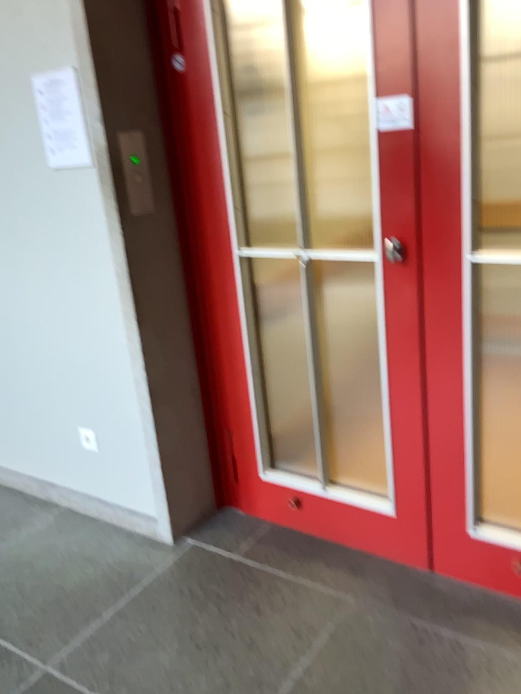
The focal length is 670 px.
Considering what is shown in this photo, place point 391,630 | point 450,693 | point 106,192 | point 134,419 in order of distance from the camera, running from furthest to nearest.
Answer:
1. point 134,419
2. point 106,192
3. point 391,630
4. point 450,693

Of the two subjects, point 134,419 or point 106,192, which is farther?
point 134,419

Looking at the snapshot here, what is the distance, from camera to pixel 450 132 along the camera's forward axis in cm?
173

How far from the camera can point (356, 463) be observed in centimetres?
296

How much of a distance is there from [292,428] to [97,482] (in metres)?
0.85

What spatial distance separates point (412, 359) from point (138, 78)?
48.9 inches

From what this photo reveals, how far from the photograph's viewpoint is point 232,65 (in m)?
2.40

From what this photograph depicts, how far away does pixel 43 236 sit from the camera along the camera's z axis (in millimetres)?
2459

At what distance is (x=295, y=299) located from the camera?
2.71m

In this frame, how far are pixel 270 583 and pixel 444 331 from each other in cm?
105

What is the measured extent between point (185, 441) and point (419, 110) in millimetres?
1429

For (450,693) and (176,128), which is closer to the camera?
(450,693)

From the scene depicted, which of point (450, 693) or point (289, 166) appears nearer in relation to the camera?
point (450, 693)

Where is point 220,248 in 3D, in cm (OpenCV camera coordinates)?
(-14, -34, 229)

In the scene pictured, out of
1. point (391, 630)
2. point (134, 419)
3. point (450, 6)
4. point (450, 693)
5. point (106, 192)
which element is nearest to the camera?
point (450, 6)

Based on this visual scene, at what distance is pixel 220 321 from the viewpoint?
7.85 feet

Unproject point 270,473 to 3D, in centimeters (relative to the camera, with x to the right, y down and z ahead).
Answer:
(4, 48, 255)

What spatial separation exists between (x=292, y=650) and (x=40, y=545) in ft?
3.80

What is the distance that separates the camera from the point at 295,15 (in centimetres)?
191

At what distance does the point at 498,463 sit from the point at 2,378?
87.3 inches

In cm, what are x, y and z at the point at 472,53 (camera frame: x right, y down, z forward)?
(53, -74, 167)

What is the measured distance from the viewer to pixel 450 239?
71.7 inches

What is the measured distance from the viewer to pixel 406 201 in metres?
1.88
